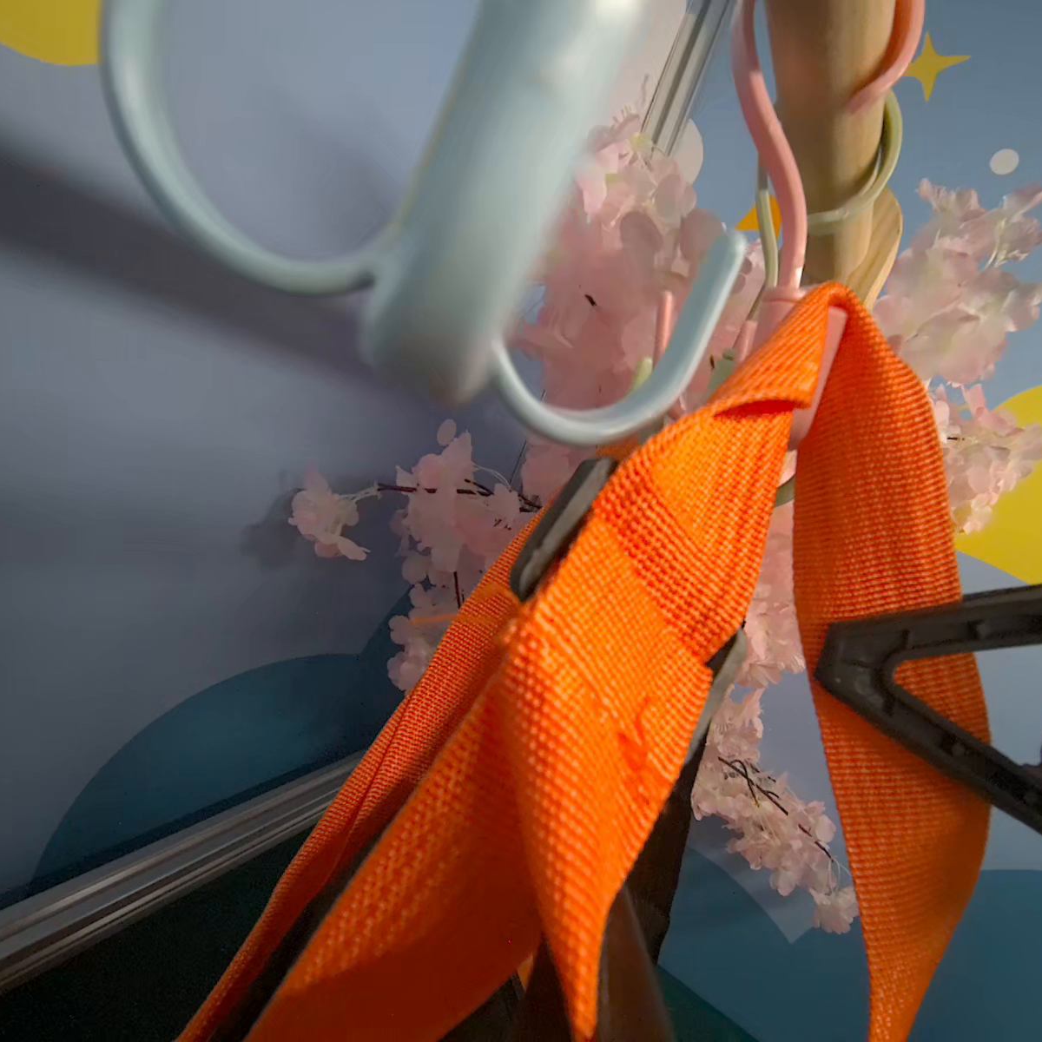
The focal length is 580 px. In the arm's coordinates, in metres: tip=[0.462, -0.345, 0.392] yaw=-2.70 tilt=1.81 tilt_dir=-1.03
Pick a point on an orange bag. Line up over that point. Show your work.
Orange bag: pixel (517, 772)
Going straight down, the gripper lands at: (586, 888)
Gap right in the picture ~ -0.019 m
Gap up in the picture ~ -0.011 m (measured in the arm's xy plane; from this camera angle, the point appears above the landing spot)
Picture right, in the arm's axes = (cos(yaw), sin(yaw)) = (cos(-2.70), sin(-2.70)) = (-0.904, -0.427)
Picture up, in the arm's axes = (-sin(yaw), cos(yaw)) = (0.427, -0.904)
Move = gap right * picture right + gap up * picture up = -0.019 * (-0.904, -0.427) + (-0.011) * (0.427, -0.904) = (0.012, 0.018) m
New position = tip + move = (0.462, -0.345) + (0.012, 0.018) = (0.474, -0.327) m
Length of the move = sqrt(0.012**2 + 0.018**2) = 0.022 m
Lined up before the move (within 0.02 m)? 0.022 >= 0.02, so no
